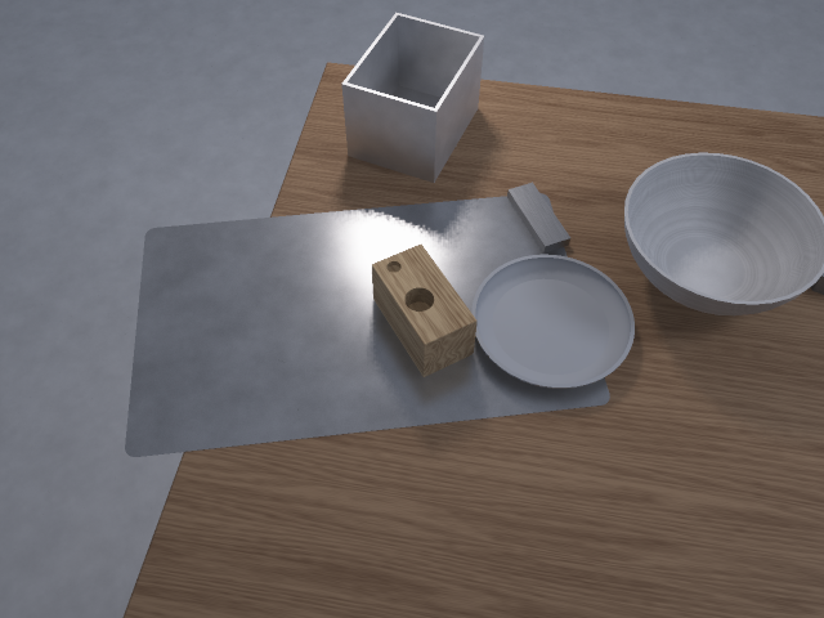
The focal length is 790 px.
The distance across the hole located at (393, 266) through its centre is 1.2 centimeters.
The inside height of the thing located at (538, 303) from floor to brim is 1.1 centimeters.
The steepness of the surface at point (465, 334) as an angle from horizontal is 89°.
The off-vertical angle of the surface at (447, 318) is 90°.
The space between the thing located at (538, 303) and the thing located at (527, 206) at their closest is 1.3 centimeters.
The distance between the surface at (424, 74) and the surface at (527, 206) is 19.3 centimeters.
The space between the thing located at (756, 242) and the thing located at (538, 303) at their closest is 2.3 centimeters.
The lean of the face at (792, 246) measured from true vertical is 33°.
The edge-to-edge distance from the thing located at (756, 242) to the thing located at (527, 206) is 5.1 centimeters.
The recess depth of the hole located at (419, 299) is 1.9 centimeters.
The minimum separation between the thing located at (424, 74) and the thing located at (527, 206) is 7.0 centimeters.
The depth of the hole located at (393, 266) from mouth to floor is 0.5 centimeters.
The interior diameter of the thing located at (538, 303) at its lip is 12.6 centimeters.
